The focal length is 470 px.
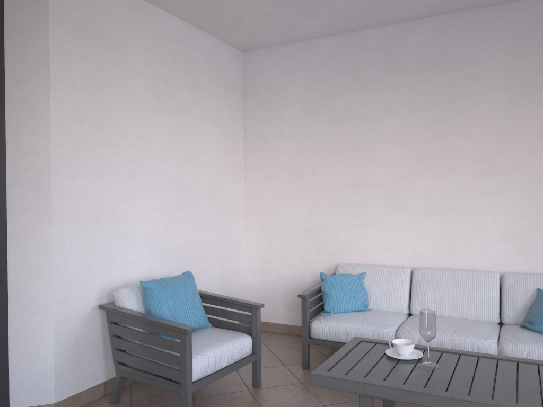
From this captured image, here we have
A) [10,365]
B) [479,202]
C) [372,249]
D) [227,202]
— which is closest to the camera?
[10,365]

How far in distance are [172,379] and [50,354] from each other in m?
0.79

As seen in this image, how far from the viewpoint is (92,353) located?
3.17 metres

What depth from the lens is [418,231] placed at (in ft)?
13.4

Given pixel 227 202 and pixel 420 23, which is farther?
pixel 227 202

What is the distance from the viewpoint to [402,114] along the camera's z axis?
415cm

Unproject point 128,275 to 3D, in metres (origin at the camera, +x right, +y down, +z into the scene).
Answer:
(-1.05, 0.53, 3.46)

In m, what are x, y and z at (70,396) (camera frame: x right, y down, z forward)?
(-1.29, 1.24, 3.01)

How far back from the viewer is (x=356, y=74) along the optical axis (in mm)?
4347

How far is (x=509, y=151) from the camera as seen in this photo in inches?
148

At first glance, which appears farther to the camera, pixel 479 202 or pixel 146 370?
pixel 479 202

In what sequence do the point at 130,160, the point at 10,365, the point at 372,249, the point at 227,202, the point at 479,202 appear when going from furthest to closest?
the point at 227,202 > the point at 372,249 > the point at 479,202 > the point at 130,160 > the point at 10,365

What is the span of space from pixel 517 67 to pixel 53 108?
135 inches

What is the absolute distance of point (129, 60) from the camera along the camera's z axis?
3.49 meters

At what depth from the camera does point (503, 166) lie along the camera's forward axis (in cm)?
378

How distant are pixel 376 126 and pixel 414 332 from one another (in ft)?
6.09

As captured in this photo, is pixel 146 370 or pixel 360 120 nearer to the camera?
pixel 146 370

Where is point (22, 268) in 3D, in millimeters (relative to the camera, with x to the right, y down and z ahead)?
(-1513, 394, 2852)

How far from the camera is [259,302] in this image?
4.85m

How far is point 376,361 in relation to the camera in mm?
2527

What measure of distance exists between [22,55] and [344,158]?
2.73 m

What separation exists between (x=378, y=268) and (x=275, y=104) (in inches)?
75.6

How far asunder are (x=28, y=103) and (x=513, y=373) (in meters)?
3.09
